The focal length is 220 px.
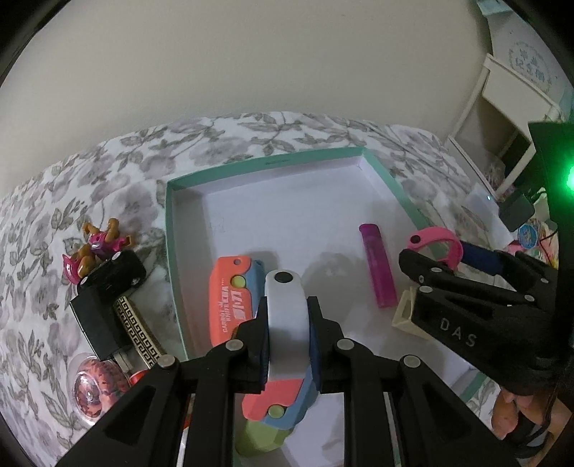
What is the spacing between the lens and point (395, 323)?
160mm

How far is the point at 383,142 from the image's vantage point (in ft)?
1.004

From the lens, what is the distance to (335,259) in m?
0.190

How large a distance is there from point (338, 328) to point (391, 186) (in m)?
0.191

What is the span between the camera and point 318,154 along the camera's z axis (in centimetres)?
22.7

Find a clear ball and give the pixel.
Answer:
[93,388]

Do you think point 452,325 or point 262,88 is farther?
point 262,88

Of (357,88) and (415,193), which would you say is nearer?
(415,193)

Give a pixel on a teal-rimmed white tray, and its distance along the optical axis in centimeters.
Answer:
(171, 252), 15.3 centimeters

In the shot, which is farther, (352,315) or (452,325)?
(352,315)

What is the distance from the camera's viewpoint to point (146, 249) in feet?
0.586

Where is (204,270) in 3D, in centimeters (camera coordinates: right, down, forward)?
(-6.8, 2.0, 17.3)

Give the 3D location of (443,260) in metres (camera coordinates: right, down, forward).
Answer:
(0.142, 0.013, 0.161)

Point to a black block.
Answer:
(97,323)

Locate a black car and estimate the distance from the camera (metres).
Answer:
(115, 273), 0.139 metres

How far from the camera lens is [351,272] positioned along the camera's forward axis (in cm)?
18.5

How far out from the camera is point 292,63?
261 millimetres

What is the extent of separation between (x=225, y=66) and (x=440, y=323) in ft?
1.291

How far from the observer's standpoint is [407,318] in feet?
0.514

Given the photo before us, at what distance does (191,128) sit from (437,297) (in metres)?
0.355

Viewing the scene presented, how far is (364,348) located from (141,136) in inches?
15.49

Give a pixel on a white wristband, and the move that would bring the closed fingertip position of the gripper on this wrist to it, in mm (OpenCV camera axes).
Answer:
(287, 287), offset (1, -15, -26)
